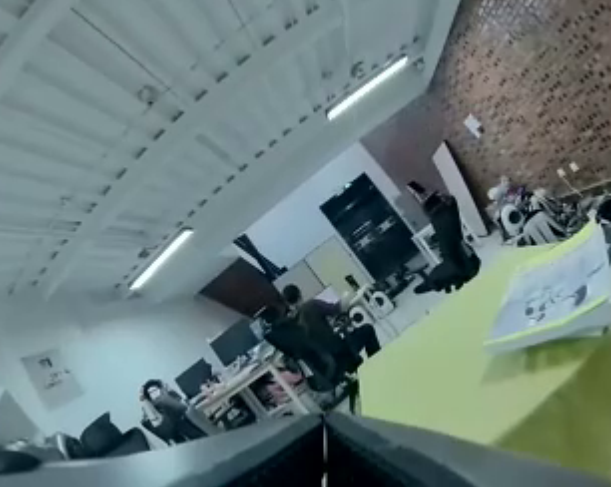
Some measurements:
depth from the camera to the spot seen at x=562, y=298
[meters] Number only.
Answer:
0.38
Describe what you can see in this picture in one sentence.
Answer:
A tilted view of an office or lab shows a yellow-green surface with a printed sheet on it in front, a person seated at a desk with monitors behind, a brick wall to the right, and a white ceiling with two long lights.
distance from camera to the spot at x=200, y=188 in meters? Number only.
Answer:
4.26
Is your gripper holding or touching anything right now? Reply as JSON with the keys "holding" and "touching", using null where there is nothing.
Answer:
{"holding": null, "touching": null}
